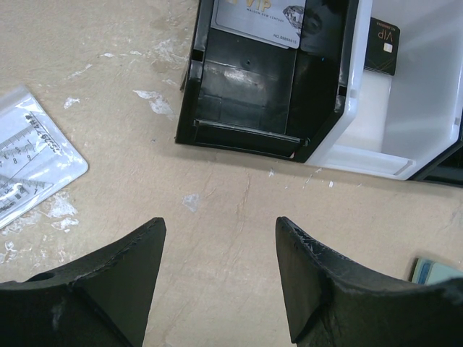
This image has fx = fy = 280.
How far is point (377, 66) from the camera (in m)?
0.307
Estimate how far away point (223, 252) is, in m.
0.279
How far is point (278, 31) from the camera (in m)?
0.278
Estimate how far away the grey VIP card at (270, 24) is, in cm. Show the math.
True size ≈ 8.7 cm
Opposite edges: (217, 24), (302, 24)
Apparent size = 302 - 217 = 85 px
Depth = focal length × true size / apparent size = 280 × 8.7 / 85 = 28.7 cm
